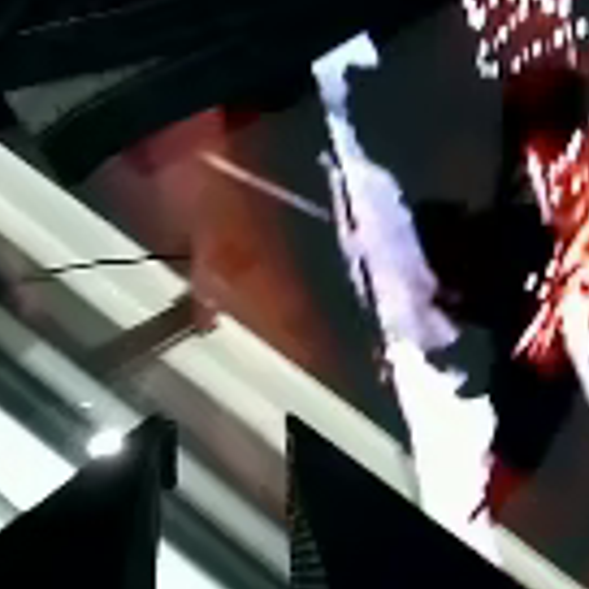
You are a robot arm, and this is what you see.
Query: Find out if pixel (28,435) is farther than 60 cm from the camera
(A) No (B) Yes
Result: A
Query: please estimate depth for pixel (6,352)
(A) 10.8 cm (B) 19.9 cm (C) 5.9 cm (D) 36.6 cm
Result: D
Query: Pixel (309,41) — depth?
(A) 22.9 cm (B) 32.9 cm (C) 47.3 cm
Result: B
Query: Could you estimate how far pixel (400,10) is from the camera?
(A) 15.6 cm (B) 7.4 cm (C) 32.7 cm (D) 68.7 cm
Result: C
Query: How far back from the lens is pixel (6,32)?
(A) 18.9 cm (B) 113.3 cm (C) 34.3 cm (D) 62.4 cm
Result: C
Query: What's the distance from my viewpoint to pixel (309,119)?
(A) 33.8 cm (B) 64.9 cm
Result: A
